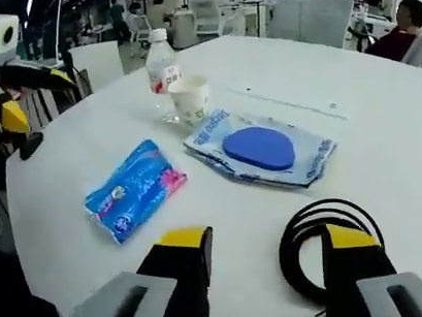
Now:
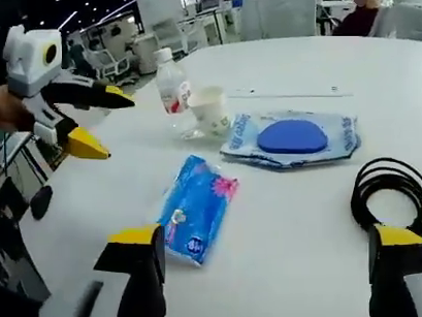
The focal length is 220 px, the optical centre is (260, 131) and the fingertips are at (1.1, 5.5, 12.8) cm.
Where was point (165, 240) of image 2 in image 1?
[99, 210]
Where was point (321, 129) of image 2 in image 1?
[293, 147]
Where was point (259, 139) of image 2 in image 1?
[225, 141]
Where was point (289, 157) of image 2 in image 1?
[245, 167]
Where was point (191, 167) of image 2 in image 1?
[142, 151]
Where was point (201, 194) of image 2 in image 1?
[147, 179]
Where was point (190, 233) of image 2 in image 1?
[123, 212]
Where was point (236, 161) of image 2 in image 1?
[195, 157]
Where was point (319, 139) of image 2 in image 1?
[285, 158]
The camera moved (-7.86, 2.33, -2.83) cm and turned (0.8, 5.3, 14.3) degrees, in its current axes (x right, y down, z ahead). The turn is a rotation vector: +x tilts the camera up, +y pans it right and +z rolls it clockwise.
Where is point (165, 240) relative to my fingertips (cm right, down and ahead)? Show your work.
In image 1: (99, 210)
Lens distortion: too large to triangulate
Depth ≈ 21.5 cm
Right of the camera ≈ -11.0 cm
Down from the camera ≈ 12.6 cm
Offset = (right, down, depth) - fingertips = (-11.0, 12.6, 21.5) - (1.1, 5.5, 12.8) = (-12.1, 7.1, 8.7) cm
Between the fingers? no
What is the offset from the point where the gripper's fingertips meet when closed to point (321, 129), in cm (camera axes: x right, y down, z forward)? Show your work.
In image 1: (293, 147)
Lens distortion: small
With the camera's turn undone = (293, 147) rotated by (-0.8, -5.3, -14.3) degrees = (276, 144)
Disparity in x = 276 - 321 = -45 px
Pixels from centre = 276 - 260 = 16 px
Depth = (focal length · move right - pixels from centre · move ahead) / disparity = (220 · (-7.86) - 16 · (-2.83)) / (-45) = (-1729.2 - (-45.28)) / (-45) = -1683.92 / (-45) = 37.4 cm
Right of the camera ≈ 10.6 cm
Down from the camera ≈ -0.3 cm
Offset = (right, down, depth) - fingertips = (10.6, -0.3, 37.4) - (1.1, 5.5, 12.8) = (9.5, -5.8, 24.6) cm
Between the fingers? no
